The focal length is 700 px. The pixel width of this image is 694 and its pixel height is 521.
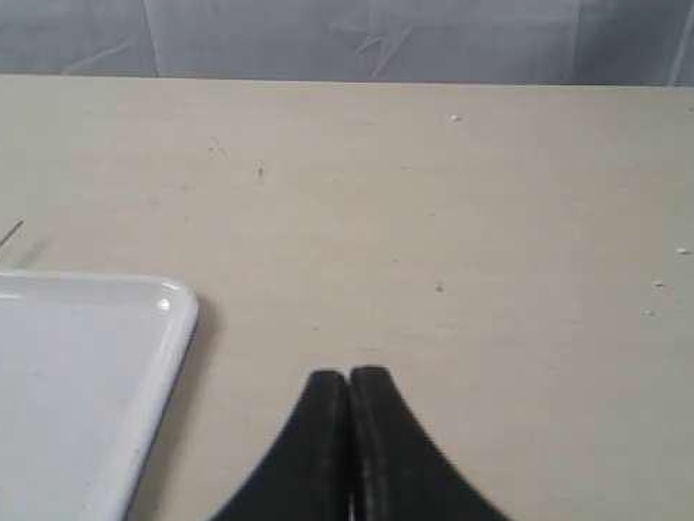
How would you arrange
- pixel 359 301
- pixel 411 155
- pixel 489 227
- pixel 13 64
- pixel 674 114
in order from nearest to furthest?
1. pixel 359 301
2. pixel 489 227
3. pixel 411 155
4. pixel 674 114
5. pixel 13 64

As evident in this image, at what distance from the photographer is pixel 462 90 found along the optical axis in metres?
0.637

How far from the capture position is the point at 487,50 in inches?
28.95

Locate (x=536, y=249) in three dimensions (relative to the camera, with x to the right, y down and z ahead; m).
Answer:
(0.118, -0.007, 0.437)

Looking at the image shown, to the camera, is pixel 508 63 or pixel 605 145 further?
pixel 508 63

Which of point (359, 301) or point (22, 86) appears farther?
point (22, 86)

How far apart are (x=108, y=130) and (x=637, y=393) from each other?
443mm

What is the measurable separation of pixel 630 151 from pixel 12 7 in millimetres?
676

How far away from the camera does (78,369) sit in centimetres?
35.5

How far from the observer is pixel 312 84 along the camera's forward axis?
656mm

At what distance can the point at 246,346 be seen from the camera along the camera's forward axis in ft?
1.210

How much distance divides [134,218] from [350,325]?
18.0cm

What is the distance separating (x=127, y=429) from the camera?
324 mm

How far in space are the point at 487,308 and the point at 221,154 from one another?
25.4cm

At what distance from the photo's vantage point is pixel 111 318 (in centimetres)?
38.5

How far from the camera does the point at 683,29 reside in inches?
27.67

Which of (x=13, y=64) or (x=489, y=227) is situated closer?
(x=489, y=227)

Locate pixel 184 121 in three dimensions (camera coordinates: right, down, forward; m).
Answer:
(-0.138, -0.118, 0.591)

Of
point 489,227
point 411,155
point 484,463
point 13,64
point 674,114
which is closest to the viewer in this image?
point 484,463

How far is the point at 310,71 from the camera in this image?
77.7 cm

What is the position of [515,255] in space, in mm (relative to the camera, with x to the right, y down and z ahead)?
(104, -3, 433)

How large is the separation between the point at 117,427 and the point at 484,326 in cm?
19.2

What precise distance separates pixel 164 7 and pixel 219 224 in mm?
405
